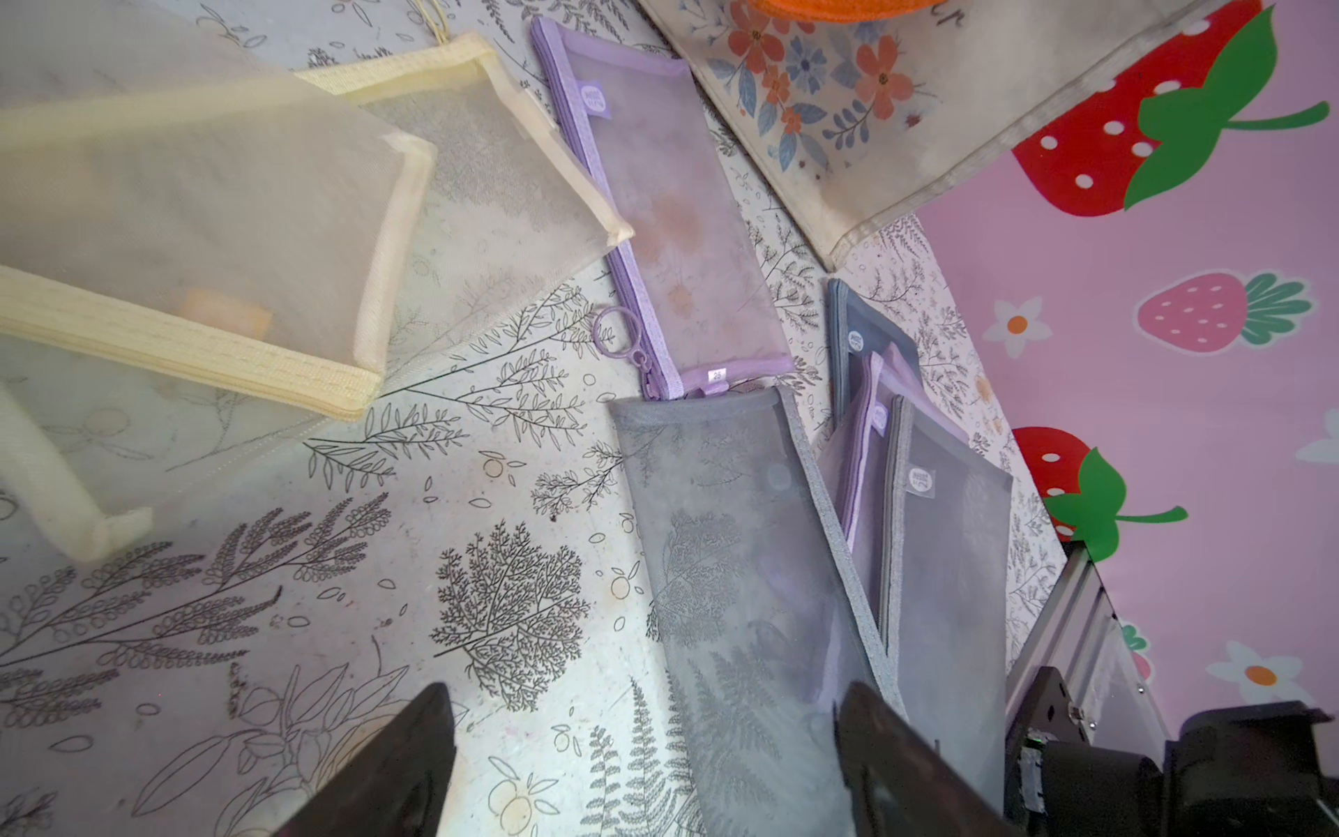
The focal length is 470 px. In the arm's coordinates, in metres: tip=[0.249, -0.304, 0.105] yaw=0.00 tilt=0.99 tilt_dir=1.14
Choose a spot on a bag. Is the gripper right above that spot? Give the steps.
Bag: pixel (760, 620)
Going straight down, the gripper lands at: (514, 674)
Error right in the picture ≈ 0.123 m
Error up in the picture ≈ 0.019 m
Picture right, in the arm's axes = (cos(yaw), sin(yaw)) = (cos(0.00), sin(0.00)) = (1.000, 0.000)
Picture up, in the arm's axes = (-sin(yaw), cos(yaw)) = (0.000, 1.000)
Move = error right * picture right + error up * picture up = 0.123 * (1.000, 0.000) + 0.019 * (0.000, 1.000) = (0.123, 0.019) m
Target = tip + move = (0.249, -0.304) + (0.123, 0.019) = (0.372, -0.285) m
Distance to move = sqrt(0.123^2 + 0.019^2) = 0.124 m
Lined up (within 0.02 m)? 0.124 >= 0.02, so no
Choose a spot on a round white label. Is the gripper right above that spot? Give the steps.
Round white label: pixel (593, 94)
Going straight down, the gripper lands at: (514, 674)
Error right in the picture ≈ 0.011 m
Error up in the picture ≈ 0.285 m
Picture right, in the arm's axes = (cos(yaw), sin(yaw)) = (cos(0.00), sin(0.00)) = (1.000, 0.000)
Picture up, in the arm's axes = (-sin(yaw), cos(yaw)) = (0.000, 1.000)
Move = error right * picture right + error up * picture up = 0.011 * (1.000, 0.000) + 0.285 * (0.000, 1.000) = (0.011, 0.285) m
Target = tip + move = (0.249, -0.304) + (0.011, 0.285) = (0.260, -0.019) m
Distance to move = sqrt(0.011^2 + 0.285^2) = 0.285 m
Lined up (within 0.02 m)? 0.285 >= 0.02, so no
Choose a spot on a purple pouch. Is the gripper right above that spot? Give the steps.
Purple pouch: pixel (694, 294)
Going straight down, the gripper lands at: (514, 674)
Error right in the picture ≈ 0.084 m
Error up in the picture ≈ 0.186 m
Picture right, in the arm's axes = (cos(yaw), sin(yaw)) = (cos(0.00), sin(0.00)) = (1.000, 0.000)
Picture up, in the arm's axes = (-sin(yaw), cos(yaw)) = (0.000, 1.000)
Move = error right * picture right + error up * picture up = 0.084 * (1.000, 0.000) + 0.186 * (0.000, 1.000) = (0.084, 0.186) m
Target = tip + move = (0.249, -0.304) + (0.084, 0.186) = (0.333, -0.118) m
Distance to move = sqrt(0.084^2 + 0.186^2) = 0.204 m
Lined up (within 0.02 m)? 0.204 >= 0.02, so no
